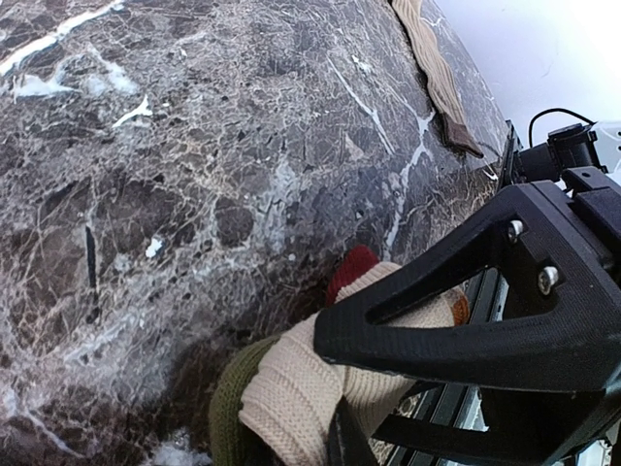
Question: What distance separates the spot at pixel [378, 95] from the camera?
Answer: ~0.204 m

Question: What's the straight distance from the bunched striped sock at [289, 400] over to the spot at pixel [538, 157]?
Answer: ~0.502 m

Question: I need to know: is the bunched striped sock at [289, 400] over 0.12 m from the camera? Yes or no?
Answer: No

Question: The spot at pixel [33, 221] is how far from the camera?
Answer: ~0.070 m

